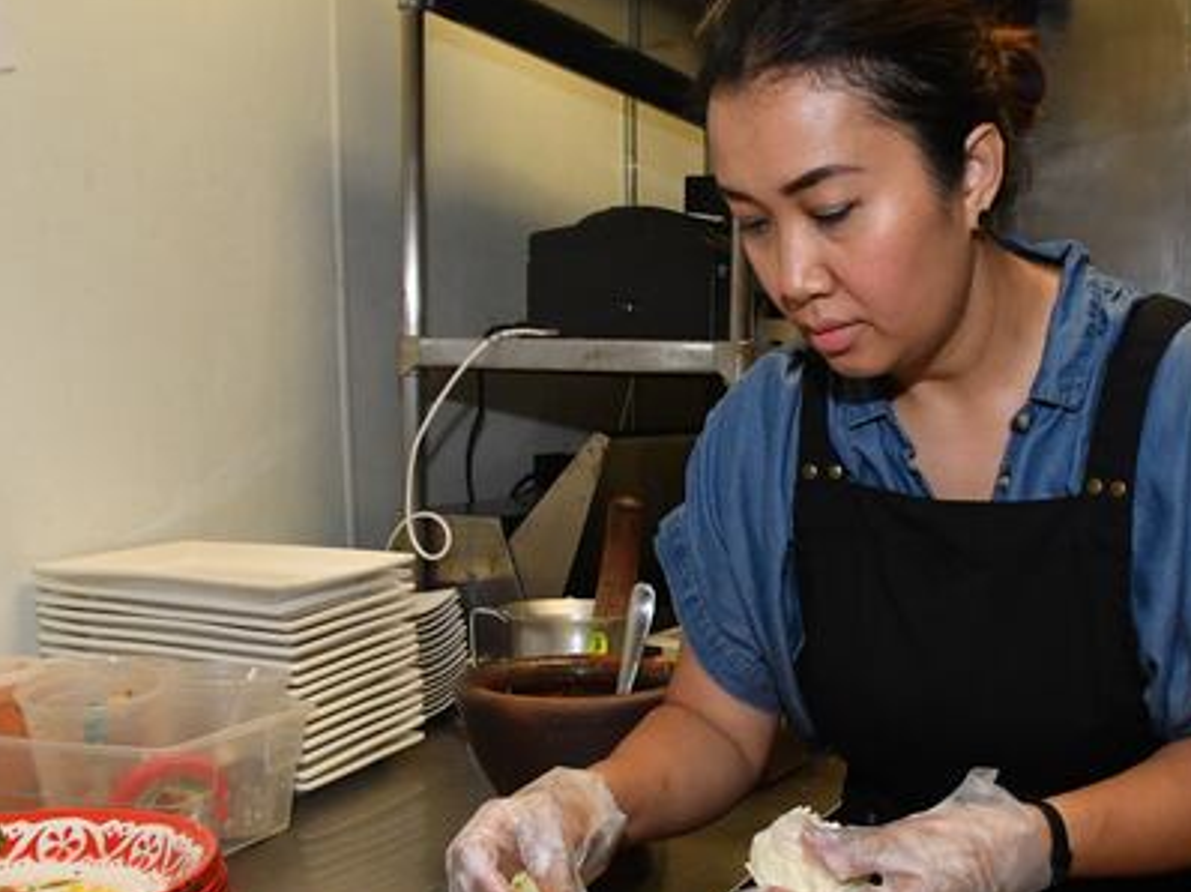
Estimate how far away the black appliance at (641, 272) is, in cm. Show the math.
Edges: (526, 270), (728, 274)
Physical span: about 31.0 cm
Apparent span = sqrt((728 - 526)^2 + (274 - 270)^2) = 202 px
Focal length: about 1520 px
Depth = focal length * physical span / apparent span = 1520 * 31.0 / 202 = 233.3 cm
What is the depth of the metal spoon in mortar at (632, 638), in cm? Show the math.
Edges: (646, 582), (624, 695)
Physical span: about 13.1 cm
Apparent span = sqrt((646 - 624)^2 + (695 - 582)^2) = 115 px
Depth = focal length * physical span / apparent span = 1520 * 13.1 / 115 = 173.1 cm
